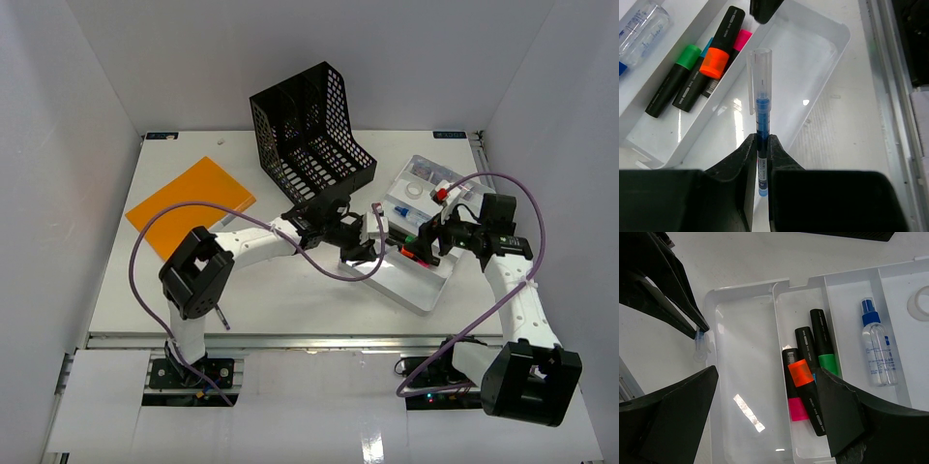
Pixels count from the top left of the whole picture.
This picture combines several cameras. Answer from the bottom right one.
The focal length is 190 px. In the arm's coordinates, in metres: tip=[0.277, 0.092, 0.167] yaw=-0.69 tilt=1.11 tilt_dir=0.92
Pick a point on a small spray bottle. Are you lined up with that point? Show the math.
Small spray bottle: pixel (878, 352)
Where the gripper would land if lowered straight down: (777, 382)
Error right in the image ≈ 0.142 m
Error up in the image ≈ 0.039 m
Image right, in the arm's axes = (cos(yaw), sin(yaw)) = (cos(-0.69), sin(-0.69)) = (0.771, -0.637)
Image up, in the arm's axes = (-sin(yaw), cos(yaw)) = (0.637, 0.771)
Move = error right × image right + error up × image up = 0.142 × (0.771, -0.637) + 0.039 × (0.637, 0.771) = (0.134, -0.060) m
Target = tip + move = (0.277, 0.092) + (0.134, -0.060) = (0.411, 0.032) m
Length of the move = √(0.134² + (-0.060)²) = 0.147 m
Lined up (within 0.02 m)? 0.147 ≥ 0.02, so no
